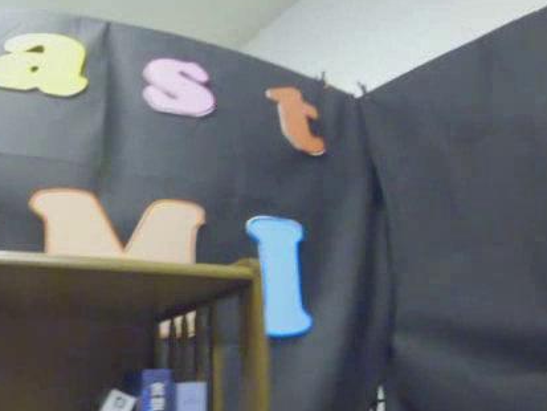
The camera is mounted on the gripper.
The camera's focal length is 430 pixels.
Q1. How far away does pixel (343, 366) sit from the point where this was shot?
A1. About 94.7 cm.

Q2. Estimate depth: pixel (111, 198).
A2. About 80.2 cm.

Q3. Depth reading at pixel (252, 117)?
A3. About 116.8 cm.

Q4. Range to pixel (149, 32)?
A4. About 112.7 cm.

